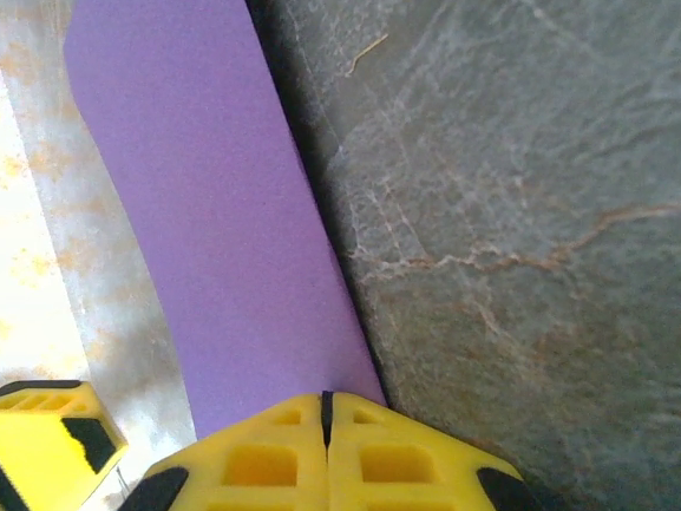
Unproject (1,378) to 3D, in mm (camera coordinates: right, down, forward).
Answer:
(-454, 164, 607)

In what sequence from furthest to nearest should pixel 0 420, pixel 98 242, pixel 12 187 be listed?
pixel 12 187 → pixel 98 242 → pixel 0 420

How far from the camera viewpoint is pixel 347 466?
65mm

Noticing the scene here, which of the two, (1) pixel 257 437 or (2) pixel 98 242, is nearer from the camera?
(1) pixel 257 437

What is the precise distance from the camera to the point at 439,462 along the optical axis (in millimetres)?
67

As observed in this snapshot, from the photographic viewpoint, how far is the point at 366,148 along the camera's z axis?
2.82 inches

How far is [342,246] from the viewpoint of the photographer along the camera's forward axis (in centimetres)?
8.3

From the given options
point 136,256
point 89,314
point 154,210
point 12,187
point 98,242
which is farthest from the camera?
point 12,187

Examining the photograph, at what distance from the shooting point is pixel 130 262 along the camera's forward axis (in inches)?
9.08

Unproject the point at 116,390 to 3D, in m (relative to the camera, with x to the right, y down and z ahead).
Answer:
(-0.206, 0.124, 0.421)

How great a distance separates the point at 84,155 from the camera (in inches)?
10.19

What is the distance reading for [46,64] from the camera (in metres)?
0.285

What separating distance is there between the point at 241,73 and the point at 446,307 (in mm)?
57

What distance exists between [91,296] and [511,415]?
16.13 inches

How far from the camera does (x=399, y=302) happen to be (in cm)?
7.5

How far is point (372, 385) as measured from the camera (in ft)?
0.280

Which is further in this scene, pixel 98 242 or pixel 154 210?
pixel 98 242

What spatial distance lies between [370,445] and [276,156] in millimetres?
52

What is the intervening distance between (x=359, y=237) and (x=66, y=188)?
351 mm

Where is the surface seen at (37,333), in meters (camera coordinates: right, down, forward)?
(-0.422, 0.108, 0.631)

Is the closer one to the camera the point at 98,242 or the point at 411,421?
the point at 411,421

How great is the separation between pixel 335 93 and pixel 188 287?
8.1cm

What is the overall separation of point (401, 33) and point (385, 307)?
42 mm
